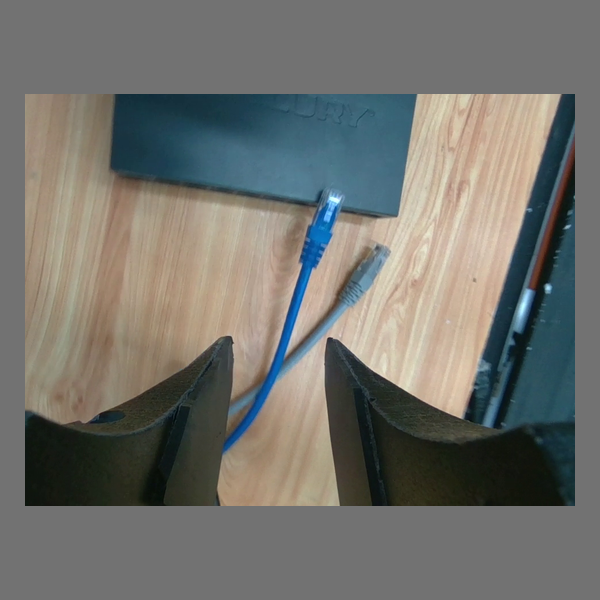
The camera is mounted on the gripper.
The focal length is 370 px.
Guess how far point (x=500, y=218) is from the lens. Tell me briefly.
Approximately 10.7 inches.
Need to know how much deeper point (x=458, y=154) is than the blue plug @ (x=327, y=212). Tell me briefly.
I'd say 2.2 inches.
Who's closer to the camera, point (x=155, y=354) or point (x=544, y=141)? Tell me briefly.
I'd say point (x=155, y=354).
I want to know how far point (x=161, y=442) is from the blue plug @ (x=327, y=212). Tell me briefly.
Best guess: 6.3 inches.
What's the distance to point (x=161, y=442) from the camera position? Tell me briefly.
The depth is 2.3 inches.
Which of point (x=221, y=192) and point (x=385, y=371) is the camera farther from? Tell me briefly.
Farther: point (x=385, y=371)
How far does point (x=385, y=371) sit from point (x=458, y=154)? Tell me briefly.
Best guess: 6.1 inches.
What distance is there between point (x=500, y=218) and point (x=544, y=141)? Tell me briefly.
2.5 inches
